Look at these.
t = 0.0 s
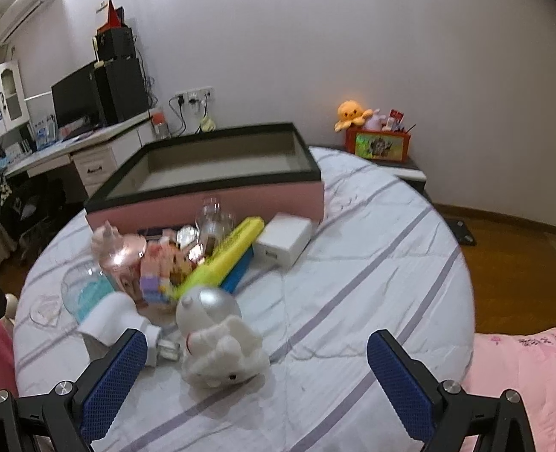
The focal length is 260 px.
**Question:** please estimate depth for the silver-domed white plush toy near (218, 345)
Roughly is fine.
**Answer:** 13 cm.

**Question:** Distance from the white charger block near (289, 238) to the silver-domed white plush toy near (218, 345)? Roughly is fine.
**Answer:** 13 cm.

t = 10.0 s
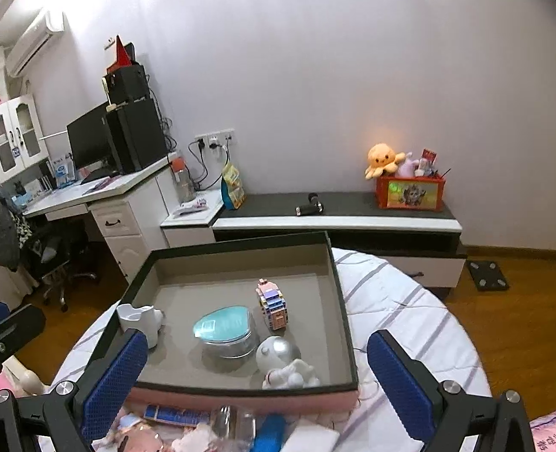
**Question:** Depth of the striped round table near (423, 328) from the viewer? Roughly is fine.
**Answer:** 26 cm.

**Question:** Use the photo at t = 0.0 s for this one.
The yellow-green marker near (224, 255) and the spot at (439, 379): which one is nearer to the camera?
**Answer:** The spot at (439, 379).

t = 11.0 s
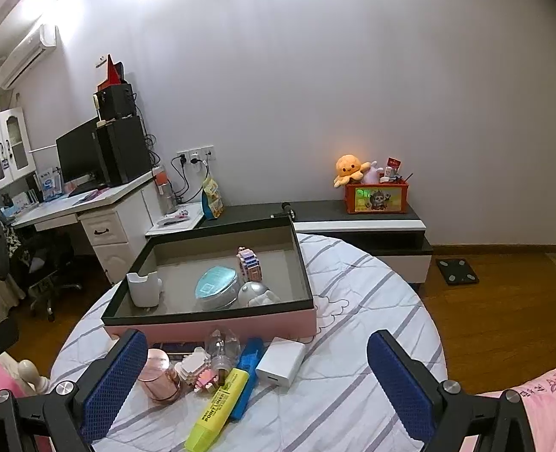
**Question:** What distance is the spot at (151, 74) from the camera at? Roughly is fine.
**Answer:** 130 cm.

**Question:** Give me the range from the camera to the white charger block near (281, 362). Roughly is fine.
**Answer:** 25 cm.

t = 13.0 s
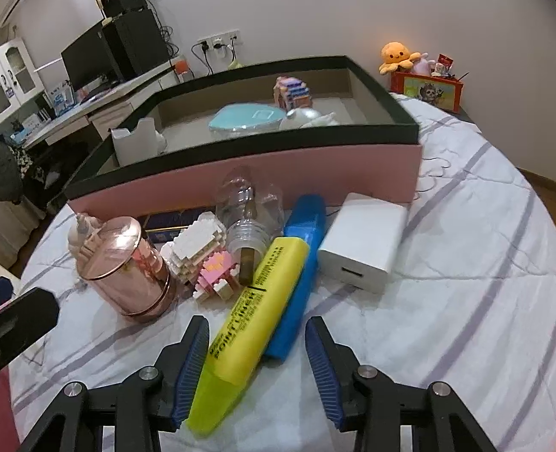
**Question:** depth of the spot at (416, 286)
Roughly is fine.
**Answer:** 13 cm.

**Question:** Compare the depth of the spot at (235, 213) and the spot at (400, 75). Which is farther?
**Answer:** The spot at (400, 75).

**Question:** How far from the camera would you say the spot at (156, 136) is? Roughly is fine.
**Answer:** 26 cm.

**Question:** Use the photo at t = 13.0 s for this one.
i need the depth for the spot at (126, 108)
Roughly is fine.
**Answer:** 95 cm.

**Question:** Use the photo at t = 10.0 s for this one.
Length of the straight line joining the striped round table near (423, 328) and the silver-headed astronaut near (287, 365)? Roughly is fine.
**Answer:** 18 cm.

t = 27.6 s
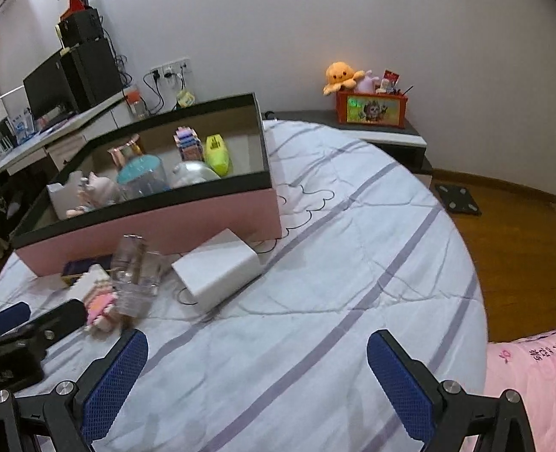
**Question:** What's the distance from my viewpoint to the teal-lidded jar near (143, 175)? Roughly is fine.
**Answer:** 23 cm.

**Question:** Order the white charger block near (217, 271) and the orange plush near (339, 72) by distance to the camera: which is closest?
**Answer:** The white charger block.

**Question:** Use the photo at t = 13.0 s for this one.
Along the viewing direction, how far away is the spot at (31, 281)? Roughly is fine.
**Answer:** 18 cm.

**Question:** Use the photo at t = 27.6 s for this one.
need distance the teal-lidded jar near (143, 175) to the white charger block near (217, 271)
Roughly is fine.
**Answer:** 14 cm.

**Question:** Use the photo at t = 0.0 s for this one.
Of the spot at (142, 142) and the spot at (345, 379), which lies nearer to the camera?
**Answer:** The spot at (345, 379).

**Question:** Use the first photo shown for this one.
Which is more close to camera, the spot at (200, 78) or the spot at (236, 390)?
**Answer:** The spot at (236, 390).

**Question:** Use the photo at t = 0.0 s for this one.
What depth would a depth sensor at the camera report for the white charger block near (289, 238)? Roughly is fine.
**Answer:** 24 cm.

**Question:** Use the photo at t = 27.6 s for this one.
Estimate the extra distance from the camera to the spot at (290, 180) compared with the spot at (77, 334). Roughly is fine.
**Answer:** 11 cm.

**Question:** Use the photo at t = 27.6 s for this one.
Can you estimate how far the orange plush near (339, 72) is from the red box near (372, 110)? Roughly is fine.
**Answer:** 22 cm.

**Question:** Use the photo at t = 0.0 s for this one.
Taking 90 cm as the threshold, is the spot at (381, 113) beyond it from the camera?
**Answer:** Yes.

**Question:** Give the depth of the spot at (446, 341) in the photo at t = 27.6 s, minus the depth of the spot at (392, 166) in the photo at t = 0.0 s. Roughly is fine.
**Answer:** -108 cm.

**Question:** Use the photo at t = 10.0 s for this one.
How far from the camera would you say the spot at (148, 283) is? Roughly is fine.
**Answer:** 37 cm.

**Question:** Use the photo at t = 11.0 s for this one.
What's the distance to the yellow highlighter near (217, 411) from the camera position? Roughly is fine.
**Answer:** 20 cm.

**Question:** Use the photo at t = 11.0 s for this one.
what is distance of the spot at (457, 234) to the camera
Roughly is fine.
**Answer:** 151 cm.

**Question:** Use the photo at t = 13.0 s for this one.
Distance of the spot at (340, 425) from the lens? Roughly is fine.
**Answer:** 6 cm.

